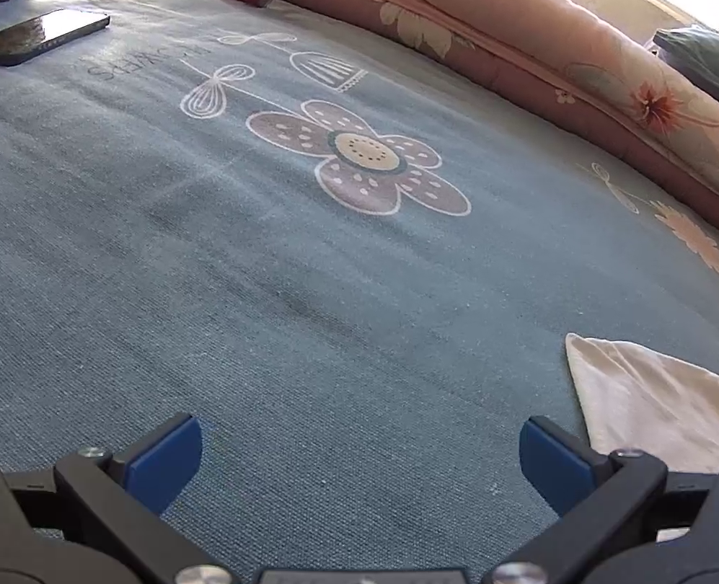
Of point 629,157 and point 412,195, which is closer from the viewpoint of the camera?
point 412,195

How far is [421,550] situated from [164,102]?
34.4 centimetres

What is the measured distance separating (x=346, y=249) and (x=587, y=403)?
157 millimetres

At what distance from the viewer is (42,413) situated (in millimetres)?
163

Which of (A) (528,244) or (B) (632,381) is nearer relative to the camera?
(B) (632,381)

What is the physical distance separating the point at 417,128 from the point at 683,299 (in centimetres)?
30.0

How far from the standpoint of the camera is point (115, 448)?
0.164 meters

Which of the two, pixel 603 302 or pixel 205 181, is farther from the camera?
pixel 603 302

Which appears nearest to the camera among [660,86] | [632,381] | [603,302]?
[632,381]

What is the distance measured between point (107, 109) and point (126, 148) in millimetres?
58

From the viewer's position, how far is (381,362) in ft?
0.790

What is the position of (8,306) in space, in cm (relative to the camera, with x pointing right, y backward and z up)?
(-14.7, -19.1, -0.6)

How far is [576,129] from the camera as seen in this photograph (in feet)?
2.480

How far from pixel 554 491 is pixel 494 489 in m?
0.093

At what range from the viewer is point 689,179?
71.0 cm

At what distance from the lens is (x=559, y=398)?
262mm

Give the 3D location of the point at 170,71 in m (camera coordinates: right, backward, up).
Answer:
(-0.160, -0.408, 0.187)

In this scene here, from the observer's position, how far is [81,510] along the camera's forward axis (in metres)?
0.076

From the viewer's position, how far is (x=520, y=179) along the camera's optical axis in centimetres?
48.8

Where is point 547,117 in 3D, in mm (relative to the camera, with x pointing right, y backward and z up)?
(291, -766, 271)

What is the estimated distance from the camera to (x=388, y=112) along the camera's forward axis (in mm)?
501

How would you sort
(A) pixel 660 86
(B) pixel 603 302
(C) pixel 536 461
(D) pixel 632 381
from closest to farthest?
1. (C) pixel 536 461
2. (D) pixel 632 381
3. (B) pixel 603 302
4. (A) pixel 660 86

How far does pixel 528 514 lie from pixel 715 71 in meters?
0.899
